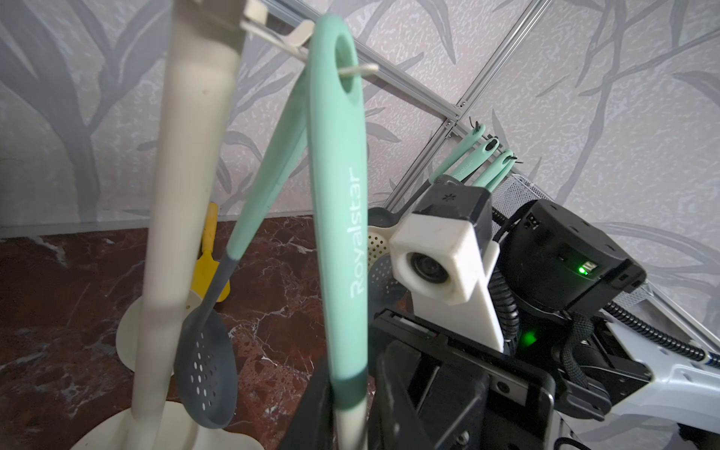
Input: you're the gripper. is the teal handle seen at (336, 116) less than 1.9 in from your fingertips? Answer yes or no.
Output: No.
